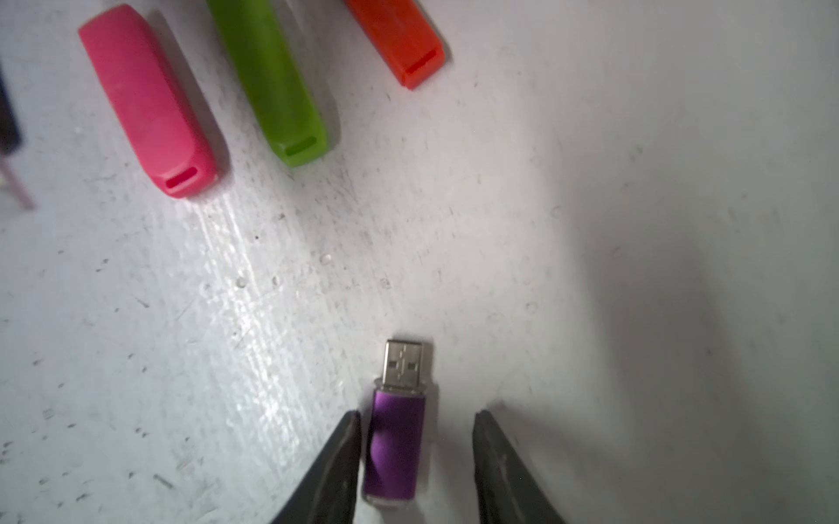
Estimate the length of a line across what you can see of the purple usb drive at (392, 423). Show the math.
Real size ≈ 1.6 cm
Opposite edges: (370, 421), (422, 427)
Size in pixels = √((422 − 370)² + (427 − 421)²) = 52 px
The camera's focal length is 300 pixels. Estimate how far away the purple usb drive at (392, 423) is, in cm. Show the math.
Distance from the camera = focal length × real size ÷ size in pixels = 300 × 1.6 ÷ 52 = 9.2 cm
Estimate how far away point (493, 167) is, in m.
0.101
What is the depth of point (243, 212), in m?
0.099
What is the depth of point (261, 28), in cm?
9.2
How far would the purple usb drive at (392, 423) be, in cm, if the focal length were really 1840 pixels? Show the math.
Distance from the camera = focal length × real size ÷ size in pixels = 1840 × 1.6 ÷ 52 = 56.6 cm
